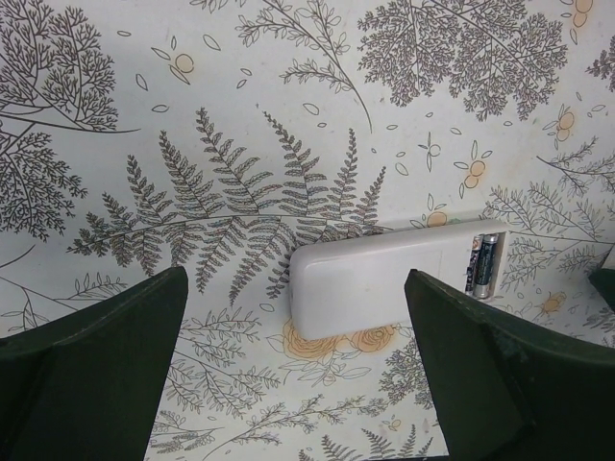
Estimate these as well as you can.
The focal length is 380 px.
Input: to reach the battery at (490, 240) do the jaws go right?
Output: yes
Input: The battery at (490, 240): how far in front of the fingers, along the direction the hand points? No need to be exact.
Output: ~2 inches
